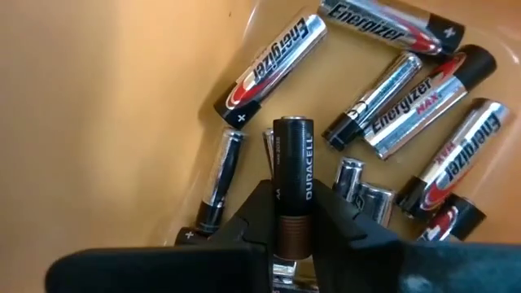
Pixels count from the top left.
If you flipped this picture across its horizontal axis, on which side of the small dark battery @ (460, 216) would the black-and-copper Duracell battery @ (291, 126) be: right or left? left
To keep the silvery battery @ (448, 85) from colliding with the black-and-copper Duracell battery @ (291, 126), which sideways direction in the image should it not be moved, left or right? left
